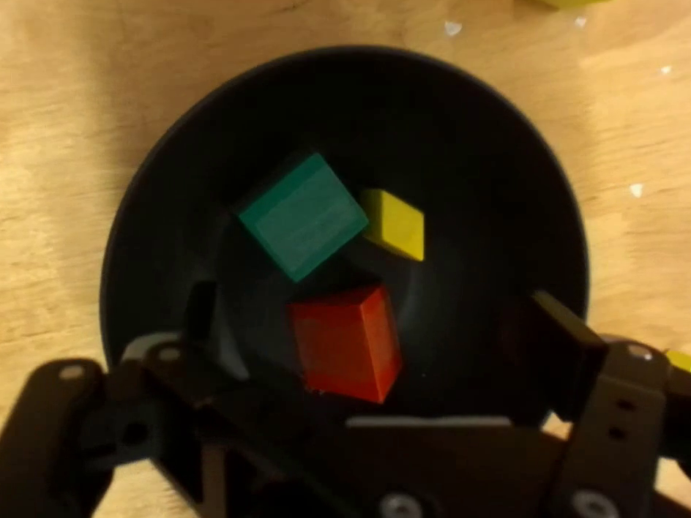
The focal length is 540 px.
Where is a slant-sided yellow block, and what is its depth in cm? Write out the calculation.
Location: (397, 220)
Edge pixels: (381, 246), (405, 202)
Apparent size = √((405 − 381)² + (246 − 202)²) = 50 px
True size ≈ 2.1 cm
Distance from the camera = focal length × true size / apparent size = 540 × 2.1 / 50 = 22.7 cm
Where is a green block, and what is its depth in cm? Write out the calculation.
Location: (306, 216)
Edge pixels: (265, 249), (344, 185)
Apparent size = √((344 − 265)² + (249 − 185)²) = 102 px
True size ≈ 3.9 cm
Distance from the camera = focal length × true size / apparent size = 540 × 3.9 / 102 = 20.6 cm
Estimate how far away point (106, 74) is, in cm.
22.3
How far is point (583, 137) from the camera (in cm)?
25.8
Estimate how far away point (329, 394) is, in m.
0.24
